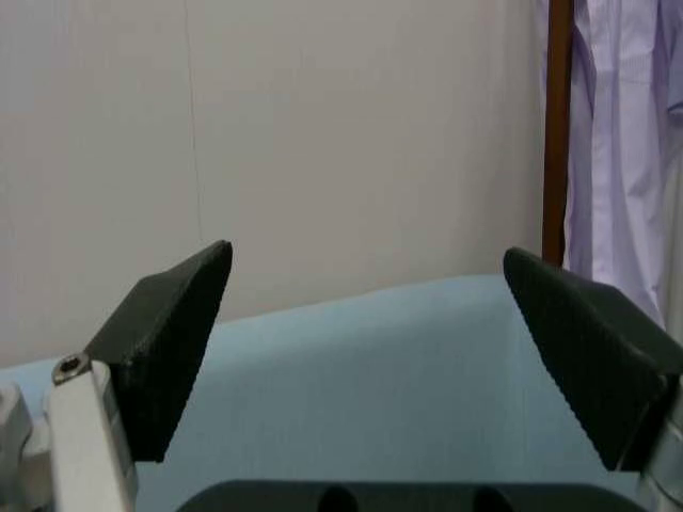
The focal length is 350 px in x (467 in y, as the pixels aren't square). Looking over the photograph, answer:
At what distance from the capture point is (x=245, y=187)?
631 millimetres

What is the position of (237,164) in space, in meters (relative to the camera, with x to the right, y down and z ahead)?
(-0.182, -0.127, 0.622)

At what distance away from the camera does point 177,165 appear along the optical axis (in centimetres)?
59.3

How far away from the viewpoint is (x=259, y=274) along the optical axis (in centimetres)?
65.0

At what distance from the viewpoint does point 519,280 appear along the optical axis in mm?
120

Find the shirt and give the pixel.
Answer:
(618,139)

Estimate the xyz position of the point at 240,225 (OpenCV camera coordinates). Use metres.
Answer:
(-0.179, -0.046, 0.633)

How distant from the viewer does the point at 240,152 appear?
0.622 m

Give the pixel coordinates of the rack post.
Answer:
[553,128]

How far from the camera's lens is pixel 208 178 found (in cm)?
60.8

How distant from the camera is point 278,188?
0.651 m

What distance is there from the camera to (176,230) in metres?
0.598

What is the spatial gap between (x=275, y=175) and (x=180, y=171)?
6.45 inches
